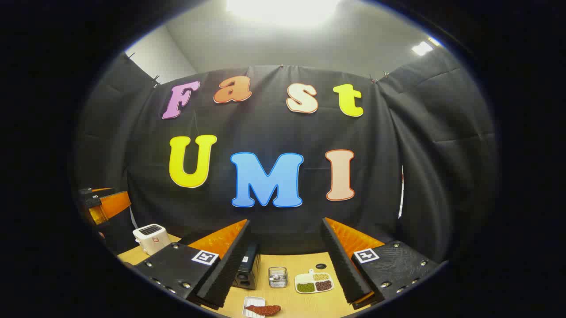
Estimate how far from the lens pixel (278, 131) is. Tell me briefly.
About 68 cm.
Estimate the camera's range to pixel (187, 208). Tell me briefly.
Somewhere near 60 cm.
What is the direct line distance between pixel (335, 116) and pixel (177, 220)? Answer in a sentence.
My estimate is 112 cm.
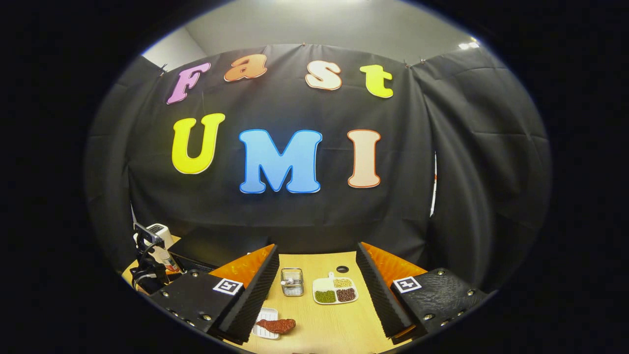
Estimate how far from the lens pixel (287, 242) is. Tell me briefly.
About 66 cm.
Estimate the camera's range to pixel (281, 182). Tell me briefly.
Somewhere near 63 cm.
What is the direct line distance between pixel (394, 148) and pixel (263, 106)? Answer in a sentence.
My estimate is 64 cm.
